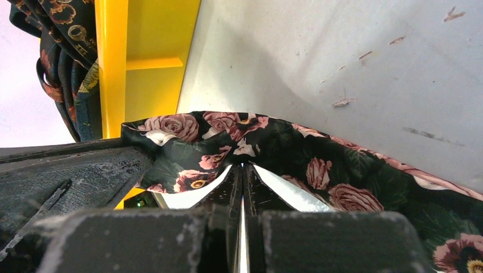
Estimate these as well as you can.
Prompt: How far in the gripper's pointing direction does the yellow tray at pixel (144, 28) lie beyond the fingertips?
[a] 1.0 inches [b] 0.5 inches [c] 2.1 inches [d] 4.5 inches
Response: [c] 2.1 inches

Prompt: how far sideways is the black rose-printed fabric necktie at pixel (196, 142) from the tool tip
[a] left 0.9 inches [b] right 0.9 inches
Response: [a] left 0.9 inches

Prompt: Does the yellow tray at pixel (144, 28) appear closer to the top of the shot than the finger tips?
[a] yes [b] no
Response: [a] yes

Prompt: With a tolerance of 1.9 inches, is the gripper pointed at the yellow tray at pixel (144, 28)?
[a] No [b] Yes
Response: [a] No

